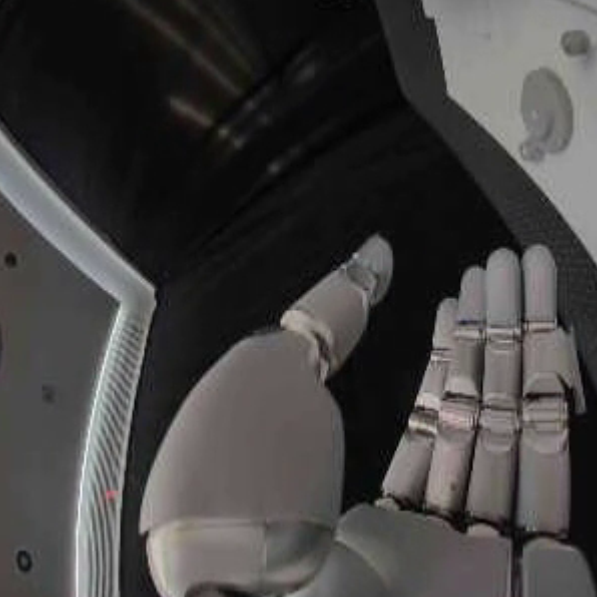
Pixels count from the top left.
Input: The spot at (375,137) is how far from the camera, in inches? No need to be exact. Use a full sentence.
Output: The camera is separated from the spot at (375,137) by 46 inches.
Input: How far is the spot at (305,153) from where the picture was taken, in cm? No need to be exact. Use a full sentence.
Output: The spot at (305,153) appears at a camera distance of 132 centimetres.
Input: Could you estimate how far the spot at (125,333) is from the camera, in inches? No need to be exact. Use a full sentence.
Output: The depth of the spot at (125,333) is 62 inches.
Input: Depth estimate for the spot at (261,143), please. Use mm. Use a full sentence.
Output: The spot at (261,143) sits 1281 millimetres from the camera.
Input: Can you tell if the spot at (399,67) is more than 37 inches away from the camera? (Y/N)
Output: N
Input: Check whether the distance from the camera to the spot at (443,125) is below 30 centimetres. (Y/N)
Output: N
